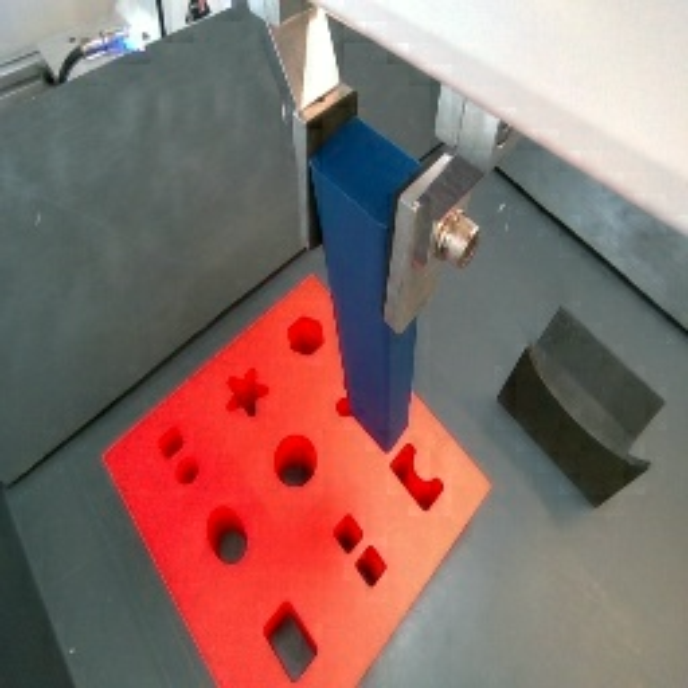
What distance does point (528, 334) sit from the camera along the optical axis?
48.3cm

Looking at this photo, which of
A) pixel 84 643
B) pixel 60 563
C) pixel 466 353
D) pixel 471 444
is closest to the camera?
pixel 84 643

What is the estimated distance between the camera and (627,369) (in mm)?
425

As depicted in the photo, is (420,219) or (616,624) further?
(616,624)

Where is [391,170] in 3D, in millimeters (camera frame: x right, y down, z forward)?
(18, -42, 135)

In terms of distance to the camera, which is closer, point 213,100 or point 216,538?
point 216,538

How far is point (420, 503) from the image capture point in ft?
1.22

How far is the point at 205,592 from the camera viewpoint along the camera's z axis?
304mm

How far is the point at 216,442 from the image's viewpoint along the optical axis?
0.35 m

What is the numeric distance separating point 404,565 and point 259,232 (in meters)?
0.31

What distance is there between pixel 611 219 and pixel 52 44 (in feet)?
2.81

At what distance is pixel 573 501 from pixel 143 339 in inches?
17.22

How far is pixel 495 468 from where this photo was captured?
0.41 m

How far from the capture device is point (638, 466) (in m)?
0.34

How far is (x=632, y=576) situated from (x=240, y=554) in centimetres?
34.8

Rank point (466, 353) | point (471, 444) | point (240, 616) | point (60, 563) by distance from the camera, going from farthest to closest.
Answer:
point (466, 353) > point (471, 444) > point (60, 563) > point (240, 616)

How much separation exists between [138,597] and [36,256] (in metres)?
0.24

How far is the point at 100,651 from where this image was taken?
32.7 cm

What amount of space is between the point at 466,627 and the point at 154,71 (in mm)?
473

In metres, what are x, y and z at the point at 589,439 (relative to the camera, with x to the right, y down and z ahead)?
(0.226, 0.062, 0.371)

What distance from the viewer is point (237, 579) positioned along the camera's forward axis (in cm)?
30.9

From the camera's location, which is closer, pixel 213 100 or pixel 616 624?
pixel 616 624

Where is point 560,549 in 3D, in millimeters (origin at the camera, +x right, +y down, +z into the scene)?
(204, 138, 380)
